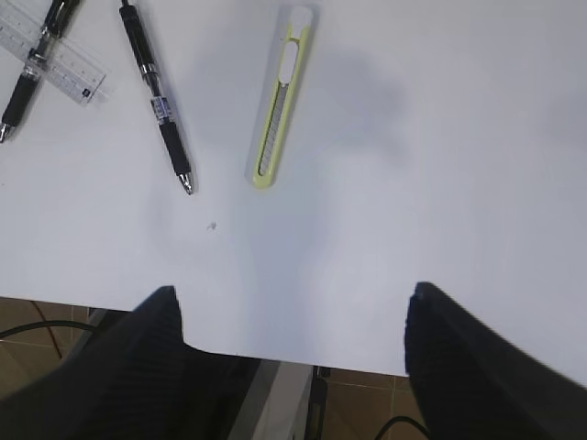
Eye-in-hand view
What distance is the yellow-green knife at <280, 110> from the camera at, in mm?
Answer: 315 mm
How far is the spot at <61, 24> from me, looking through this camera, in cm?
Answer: 32.8 cm
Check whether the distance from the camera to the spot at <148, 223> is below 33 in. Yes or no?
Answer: yes
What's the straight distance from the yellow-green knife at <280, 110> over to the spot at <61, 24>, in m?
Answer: 0.171 m
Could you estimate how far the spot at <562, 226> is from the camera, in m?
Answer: 0.306 m
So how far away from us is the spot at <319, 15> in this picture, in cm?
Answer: 31.3 cm
